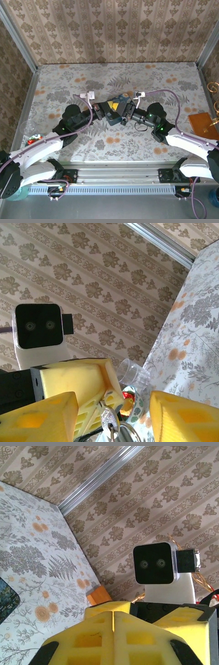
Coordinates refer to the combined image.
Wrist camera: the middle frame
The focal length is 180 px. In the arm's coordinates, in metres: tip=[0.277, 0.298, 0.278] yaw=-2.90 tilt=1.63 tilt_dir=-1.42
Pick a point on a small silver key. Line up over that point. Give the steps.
Small silver key: pixel (108, 419)
Going straight down, the gripper lands at: (113, 400)
Gap right in the image ≈ -0.021 m
Gap up in the image ≈ 0.009 m (as if seen from straight overhead; perspective puts the point's pixel below the landing spot)
Image right, in the arm's axes = (cos(yaw), sin(yaw)) = (cos(-2.90), sin(-2.90)) = (-0.971, -0.239)
Image up, in the arm's axes = (-sin(yaw), cos(yaw)) = (0.239, -0.971)
Move = gap right × image right + gap up × image up = -0.021 × (-0.971, -0.239) + 0.009 × (0.239, -0.971) = (0.023, -0.004) m
Target = tip + move = (0.277, 0.298) + (0.023, -0.004) = (0.300, 0.294) m
Length of the move = √(0.023² + (-0.004)²) = 0.023 m
Lined up before moving (within 0.02 m)? 0.023 ≥ 0.02, so no
